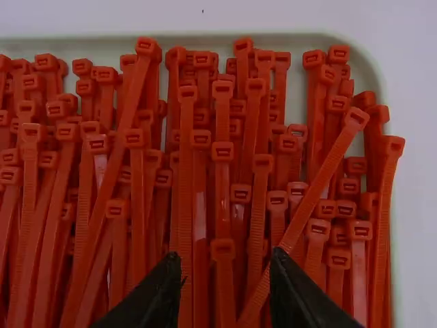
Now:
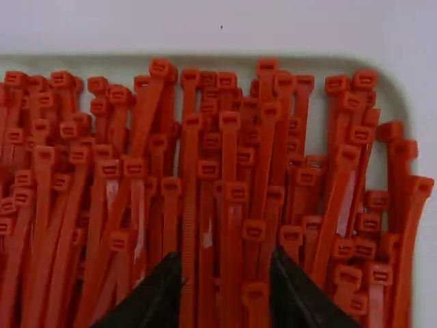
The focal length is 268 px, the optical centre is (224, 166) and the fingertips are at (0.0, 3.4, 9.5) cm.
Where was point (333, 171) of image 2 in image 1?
[313, 139]
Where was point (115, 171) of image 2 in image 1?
[103, 146]
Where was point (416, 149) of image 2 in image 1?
[388, 113]
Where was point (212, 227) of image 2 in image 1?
[205, 195]
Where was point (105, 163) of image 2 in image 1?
[93, 138]
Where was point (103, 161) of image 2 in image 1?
[91, 136]
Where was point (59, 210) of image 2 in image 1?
[46, 187]
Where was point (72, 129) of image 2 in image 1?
[58, 108]
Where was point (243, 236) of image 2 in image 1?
[231, 198]
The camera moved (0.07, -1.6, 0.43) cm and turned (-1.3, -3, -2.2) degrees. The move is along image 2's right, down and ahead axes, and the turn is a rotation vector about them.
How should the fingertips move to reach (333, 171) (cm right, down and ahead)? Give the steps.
Same point in image 1: (313, 139)
Lens distortion: small
Without the rotation = (313, 139) rotated by (1.3, 3, 2.2) degrees = (330, 136)
Parallax in y = 136 - 171 = -35 px
Pixels from centre = 136 - 166 = -30 px
Depth = (focal length * move down - pixels from centre * move ahead) / parallax = (268 * (-1.6) - (-30) * 0.43) / (-35) = (-428.8 - (-12.9)) / (-35) = -415.9 / (-35) = 11.9 cm
Right of the camera = (x - centre x) * depth / focal length = (333 - 224) * 11.9 / 268 = 4.8 cm
Down from the camera = (y - centre y) * depth / focal length = (171 - 166) * 11.9 / 268 = 0.2 cm
Offset = (right, down, depth) - fingertips = (4.8, 0.2, 11.9) - (0.0, 3.4, 9.5) = (4.8, -3.2, 2.4) cm
If I closed now, would that point be between the fingertips? no
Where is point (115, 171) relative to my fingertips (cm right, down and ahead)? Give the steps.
Same point in image 1: (103, 146)
Lens distortion: small
Without the rotation = (103, 146) rotated by (1.3, 3, 2.2) degrees = (120, 136)
Parallax in y = 136 - 171 = -35 px
Pixels from centre = 136 - 166 = -30 px
Depth = (focal length * move down - pixels from centre * move ahead) / parallax = (268 * (-1.6) - (-30) * 0.43) / (-35) = (-428.8 - (-12.9)) / (-35) = -415.9 / (-35) = 11.9 cm
Right of the camera = (x - centre x) * depth / focal length = (115 - 224) * 11.9 / 268 = -4.8 cm
Down from the camera = (y - centre y) * depth / focal length = (171 - 166) * 11.9 / 268 = 0.2 cm
Offset = (right, down, depth) - fingertips = (-4.8, 0.2, 11.9) - (0.0, 3.4, 9.5) = (-4.8, -3.2, 2.4) cm
If I closed now, would that point be between the fingertips? no
